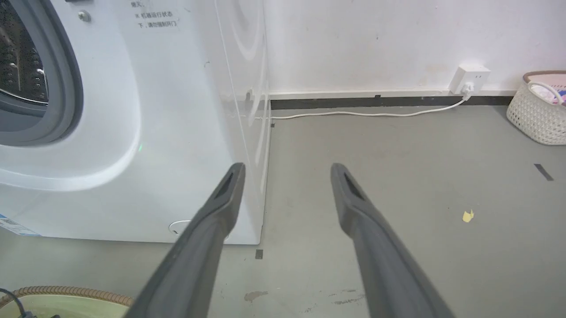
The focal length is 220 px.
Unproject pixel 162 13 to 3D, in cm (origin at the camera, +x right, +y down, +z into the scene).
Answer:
(-8.5, -10.2, 15.0)

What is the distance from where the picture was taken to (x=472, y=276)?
42.7 centimetres

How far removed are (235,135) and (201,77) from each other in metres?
0.086

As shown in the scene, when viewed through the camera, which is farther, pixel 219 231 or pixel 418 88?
pixel 418 88

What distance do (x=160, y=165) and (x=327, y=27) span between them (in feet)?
1.997

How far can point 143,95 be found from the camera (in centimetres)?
19.8

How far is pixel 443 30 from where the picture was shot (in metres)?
0.626

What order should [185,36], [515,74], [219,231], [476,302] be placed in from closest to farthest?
[219,231] < [185,36] < [476,302] < [515,74]

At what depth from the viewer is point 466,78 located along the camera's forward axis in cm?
70.2

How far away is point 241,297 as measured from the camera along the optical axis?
0.426 m

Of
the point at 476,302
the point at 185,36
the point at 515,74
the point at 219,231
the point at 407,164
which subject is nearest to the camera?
the point at 219,231

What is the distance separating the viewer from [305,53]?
0.694m

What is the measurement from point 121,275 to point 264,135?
17.70 inches

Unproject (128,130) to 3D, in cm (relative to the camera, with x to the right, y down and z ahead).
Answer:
(-18.3, -3.1, 25.4)

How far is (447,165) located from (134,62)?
0.758 meters

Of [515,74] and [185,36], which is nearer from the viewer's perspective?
[185,36]

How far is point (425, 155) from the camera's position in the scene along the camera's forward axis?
2.131ft

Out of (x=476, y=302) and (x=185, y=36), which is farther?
(x=476, y=302)

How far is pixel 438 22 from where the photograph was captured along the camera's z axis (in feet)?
2.005

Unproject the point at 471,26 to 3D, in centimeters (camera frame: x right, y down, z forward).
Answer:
(56.1, -38.8, 61.6)

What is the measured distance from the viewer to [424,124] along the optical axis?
2.427ft

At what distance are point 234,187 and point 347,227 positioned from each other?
0.049m

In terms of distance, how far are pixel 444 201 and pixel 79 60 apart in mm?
732
